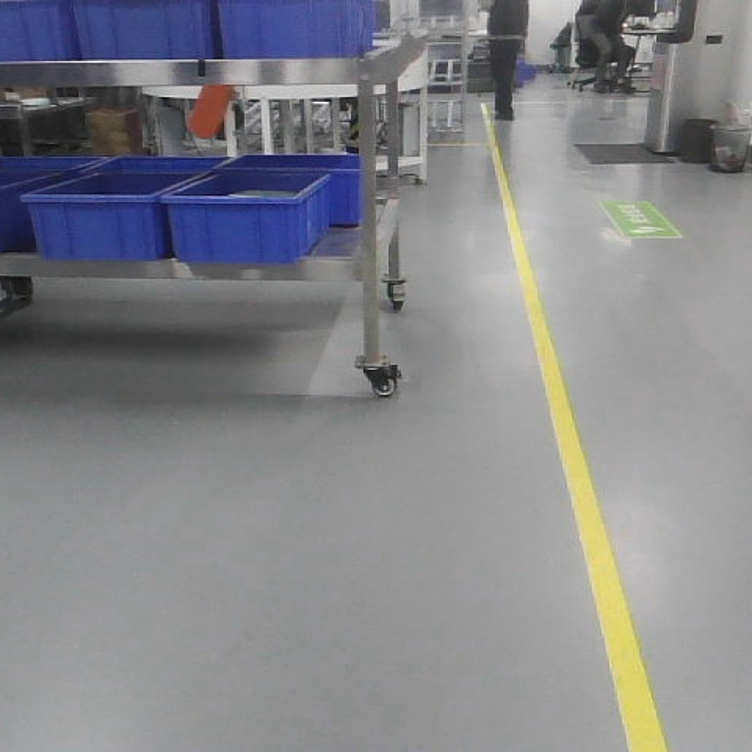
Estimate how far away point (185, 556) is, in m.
1.541
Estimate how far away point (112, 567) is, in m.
1.520
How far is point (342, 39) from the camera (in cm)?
195.6
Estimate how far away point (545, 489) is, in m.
1.724
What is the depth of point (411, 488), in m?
1.762
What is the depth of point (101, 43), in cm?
203.4
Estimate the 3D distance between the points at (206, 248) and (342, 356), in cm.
58.6
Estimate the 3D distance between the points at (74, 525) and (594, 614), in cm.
109.8
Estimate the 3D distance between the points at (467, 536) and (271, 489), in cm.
47.1
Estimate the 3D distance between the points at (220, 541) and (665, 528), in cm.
90.4
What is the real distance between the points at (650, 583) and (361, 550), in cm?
55.7
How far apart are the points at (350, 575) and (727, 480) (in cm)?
88.8
